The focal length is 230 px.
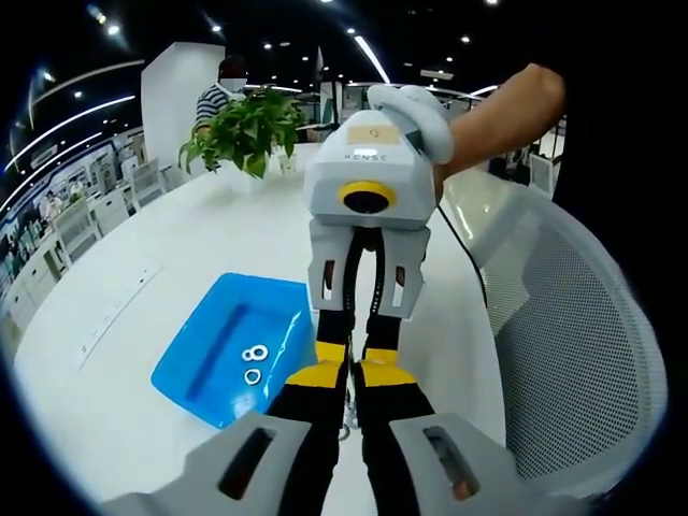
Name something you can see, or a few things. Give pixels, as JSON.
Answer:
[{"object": "mesh-backed chair", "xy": [582, 321]}]

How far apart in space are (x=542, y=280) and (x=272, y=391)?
0.340 metres

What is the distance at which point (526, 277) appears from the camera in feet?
0.852

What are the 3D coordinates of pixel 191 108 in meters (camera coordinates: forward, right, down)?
(1.968, -2.084, -2.003)

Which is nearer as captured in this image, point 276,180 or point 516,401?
point 516,401

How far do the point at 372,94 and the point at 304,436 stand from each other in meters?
0.159

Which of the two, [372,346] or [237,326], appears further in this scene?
[237,326]

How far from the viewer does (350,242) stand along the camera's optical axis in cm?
15.6

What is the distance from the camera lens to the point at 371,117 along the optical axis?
0.103 meters

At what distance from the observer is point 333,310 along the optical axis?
148 mm

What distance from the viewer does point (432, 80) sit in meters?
4.105

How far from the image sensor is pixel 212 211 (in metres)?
0.559

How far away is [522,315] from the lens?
0.774 ft

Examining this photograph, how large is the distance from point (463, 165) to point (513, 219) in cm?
19.3

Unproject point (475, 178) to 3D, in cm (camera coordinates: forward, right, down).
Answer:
(385.8, 255.5, -160.1)

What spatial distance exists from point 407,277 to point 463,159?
0.481 feet

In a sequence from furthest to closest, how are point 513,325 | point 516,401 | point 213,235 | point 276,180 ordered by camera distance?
point 276,180
point 213,235
point 513,325
point 516,401

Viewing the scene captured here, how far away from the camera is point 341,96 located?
4.989m
